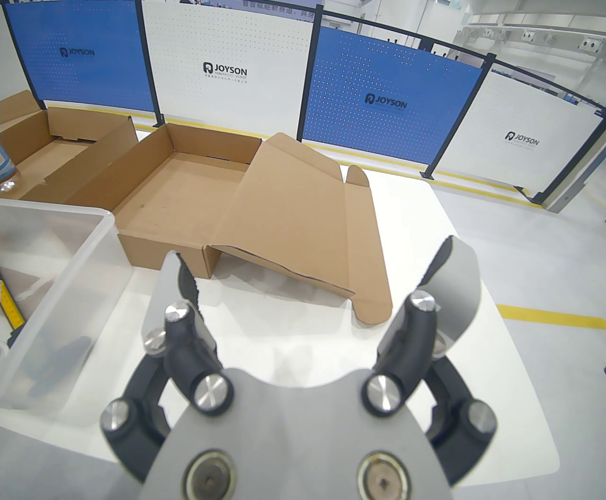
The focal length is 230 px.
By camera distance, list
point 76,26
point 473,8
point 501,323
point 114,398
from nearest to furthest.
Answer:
point 114,398 < point 501,323 < point 76,26 < point 473,8

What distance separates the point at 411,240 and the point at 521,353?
1313 mm

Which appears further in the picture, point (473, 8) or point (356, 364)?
point (473, 8)

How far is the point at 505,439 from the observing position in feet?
0.754

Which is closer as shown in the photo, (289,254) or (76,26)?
(289,254)

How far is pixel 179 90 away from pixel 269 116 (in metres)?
0.897

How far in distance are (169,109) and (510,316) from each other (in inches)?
129.08

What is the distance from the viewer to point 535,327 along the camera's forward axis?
1.239 m

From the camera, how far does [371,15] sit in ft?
6.471

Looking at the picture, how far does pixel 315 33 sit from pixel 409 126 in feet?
3.781

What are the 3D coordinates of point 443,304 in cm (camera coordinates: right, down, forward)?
(5.2, 2.3, 8.1)

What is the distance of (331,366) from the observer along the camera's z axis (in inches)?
10.28

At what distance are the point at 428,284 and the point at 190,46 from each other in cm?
262.9

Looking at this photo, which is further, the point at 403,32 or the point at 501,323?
the point at 403,32

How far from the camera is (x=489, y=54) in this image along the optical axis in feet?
5.435

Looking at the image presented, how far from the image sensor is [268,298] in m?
0.307

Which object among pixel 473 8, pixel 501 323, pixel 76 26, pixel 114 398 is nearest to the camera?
pixel 114 398

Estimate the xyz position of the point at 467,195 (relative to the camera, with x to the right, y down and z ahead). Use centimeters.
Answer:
(167.3, -46.5, 221.8)

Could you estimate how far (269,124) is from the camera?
7.396ft

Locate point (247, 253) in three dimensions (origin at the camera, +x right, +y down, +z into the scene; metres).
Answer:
(-0.062, 0.013, 0.261)

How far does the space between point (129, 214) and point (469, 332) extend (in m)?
0.562

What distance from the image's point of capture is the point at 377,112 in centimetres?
208.4

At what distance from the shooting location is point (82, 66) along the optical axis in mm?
1955
